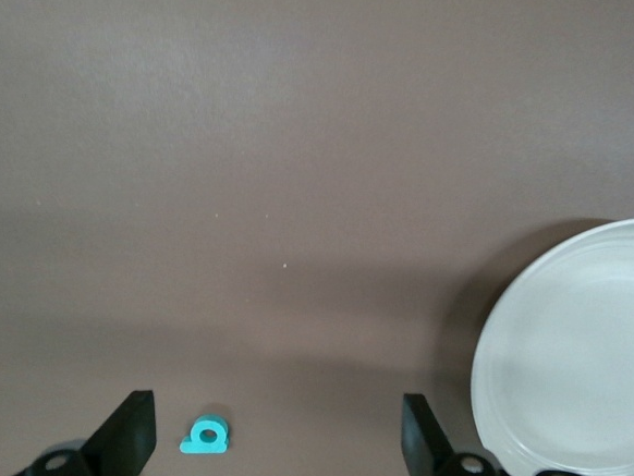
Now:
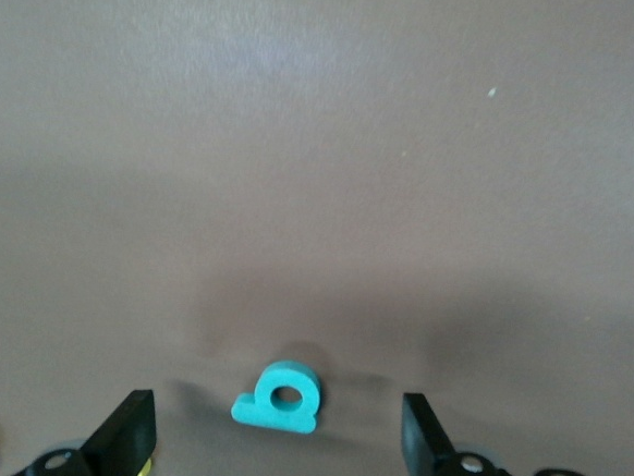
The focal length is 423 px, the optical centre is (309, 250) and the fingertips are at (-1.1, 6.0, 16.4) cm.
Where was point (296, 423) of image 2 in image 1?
[215, 448]
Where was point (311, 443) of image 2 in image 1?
[227, 458]
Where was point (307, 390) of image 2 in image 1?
[219, 431]
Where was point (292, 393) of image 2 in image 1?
[211, 433]
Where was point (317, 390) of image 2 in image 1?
[224, 429]
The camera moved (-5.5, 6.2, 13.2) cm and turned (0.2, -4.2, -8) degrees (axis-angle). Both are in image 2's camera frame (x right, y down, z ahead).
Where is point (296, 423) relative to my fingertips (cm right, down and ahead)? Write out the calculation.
Same point in image 1: (215, 448)
Lens distortion: small
With the camera's turn undone = (215, 448) rotated by (-0.2, 4.2, 8) degrees = (221, 434)
Parallax in x = 221 - 296 = -75 px
Pixels from centre = 221 - 309 = -88 px
Depth = (focal length · move right - pixels from centre · move ahead) / parallax = (423 · (-5.5) - (-88) · 13.2) / (-75) = (-2326.5 - (-1161.6)) / (-75) = -1164.9 / (-75) = 15.5 cm
Right of the camera = (x - centre x) · depth / focal length = (296 - 309) · 15.5 / 423 = -0.5 cm
Down from the camera = (y - centre y) · depth / focal length = (423 - 250) · 15.5 / 423 = 6.3 cm
From the fingertips = (right, down, depth) - fingertips = (-0.5, 6.3, 15.5) - (-1.1, 6.0, 16.4) = (0.6, 0.3, -0.9) cm
Would the fingertips close on that exact spot? yes
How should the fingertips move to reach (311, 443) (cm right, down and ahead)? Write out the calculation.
Same point in image 1: (227, 458)
Lens distortion: small
With the camera's turn undone = (227, 458) rotated by (-0.2, 4.2, 8) degrees = (231, 446)
Parallax in x = 231 - 311 = -80 px
Pixels from centre = 231 - 309 = -78 px
Depth = (focal length · move right - pixels from centre · move ahead) / parallax = (423 · (-5.5) - (-78) · 13.2) / (-80) = (-2326.5 - (-1029.6)) / (-80) = -1296.9 / (-80) = 16.2 cm
Right of the camera = (x - centre x) · depth / focal length = (311 - 309) · 16.2 / 423 = 0.1 cm
Down from the camera = (y - centre y) · depth / focal length = (443 - 250) · 16.2 / 423 = 7.4 cm
From the fingertips = (right, down, depth) - fingertips = (0.1, 7.4, 16.2) - (-1.1, 6.0, 16.4) = (1.2, 1.4, -0.2) cm
Would the fingertips close on that exact spot? maybe
